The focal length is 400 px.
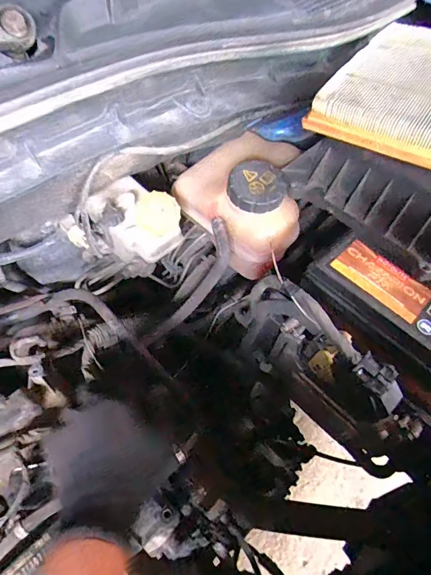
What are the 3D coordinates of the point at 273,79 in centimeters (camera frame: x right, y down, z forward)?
(6.8, -24.3, 46.9)

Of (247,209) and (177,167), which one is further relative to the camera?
(177,167)

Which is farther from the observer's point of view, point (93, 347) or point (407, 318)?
point (93, 347)

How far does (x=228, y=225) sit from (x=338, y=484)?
87.7 cm

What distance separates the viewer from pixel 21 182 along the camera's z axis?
13.89 inches

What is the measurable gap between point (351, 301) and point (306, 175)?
0.522 feet

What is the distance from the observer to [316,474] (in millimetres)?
1078

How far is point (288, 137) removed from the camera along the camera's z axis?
0.586 meters

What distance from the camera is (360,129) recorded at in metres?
0.416

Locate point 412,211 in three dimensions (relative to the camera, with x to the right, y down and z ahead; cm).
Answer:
(19.8, -7.6, 40.4)

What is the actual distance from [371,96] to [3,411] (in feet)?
1.662

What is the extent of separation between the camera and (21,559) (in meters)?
0.336

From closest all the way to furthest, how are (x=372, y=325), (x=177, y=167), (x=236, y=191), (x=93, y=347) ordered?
(x=372, y=325) → (x=236, y=191) → (x=93, y=347) → (x=177, y=167)

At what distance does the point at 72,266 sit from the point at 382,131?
46.1 centimetres

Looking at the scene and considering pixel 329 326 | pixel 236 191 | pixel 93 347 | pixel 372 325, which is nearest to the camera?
pixel 329 326

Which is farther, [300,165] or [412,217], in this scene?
[300,165]

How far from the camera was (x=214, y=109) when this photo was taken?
0.440 m

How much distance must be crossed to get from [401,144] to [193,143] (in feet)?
0.751

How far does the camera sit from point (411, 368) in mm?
403

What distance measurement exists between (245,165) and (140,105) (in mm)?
135

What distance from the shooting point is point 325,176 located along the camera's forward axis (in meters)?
0.456

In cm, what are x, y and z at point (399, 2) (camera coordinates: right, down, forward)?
(23.0, -35.8, 50.3)

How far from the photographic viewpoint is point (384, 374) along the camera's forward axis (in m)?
0.371
